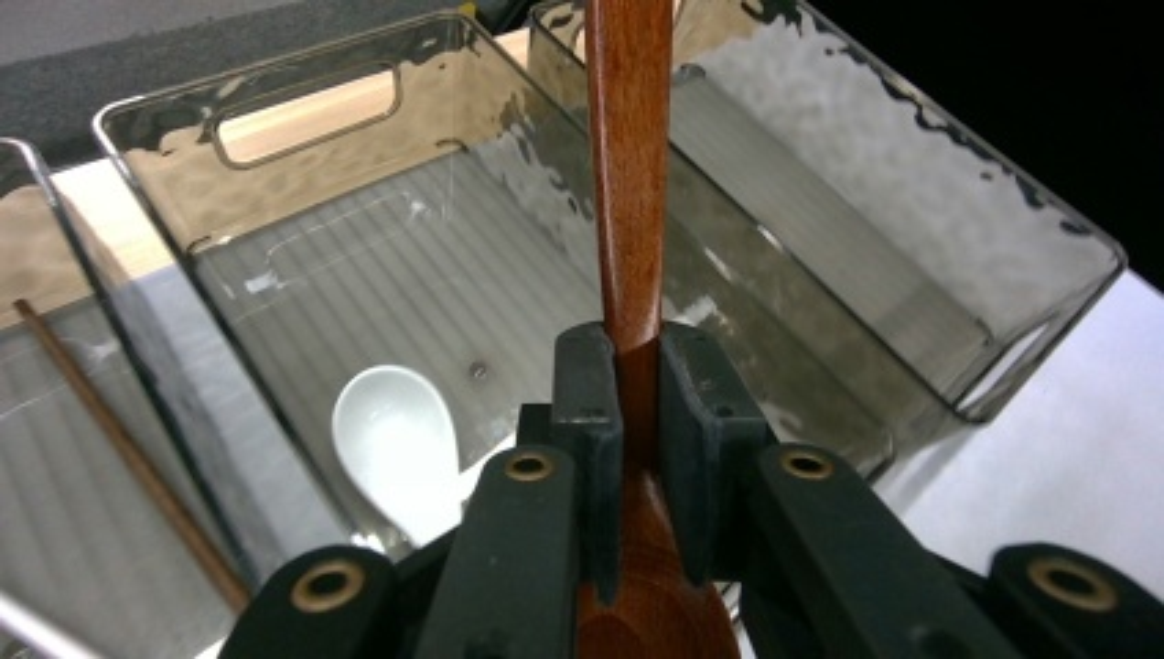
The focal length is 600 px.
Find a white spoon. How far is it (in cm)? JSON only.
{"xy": [399, 440], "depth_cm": 22.4}
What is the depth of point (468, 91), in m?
0.305
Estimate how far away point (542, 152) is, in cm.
28.6
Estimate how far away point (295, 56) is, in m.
0.240
